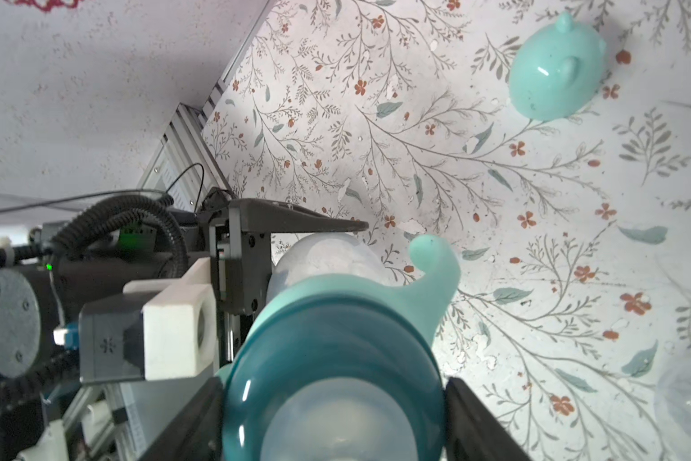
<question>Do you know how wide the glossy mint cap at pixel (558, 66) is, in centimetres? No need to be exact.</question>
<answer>7 cm</answer>
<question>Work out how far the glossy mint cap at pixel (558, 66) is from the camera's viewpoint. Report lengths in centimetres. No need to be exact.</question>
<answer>23 cm</answer>
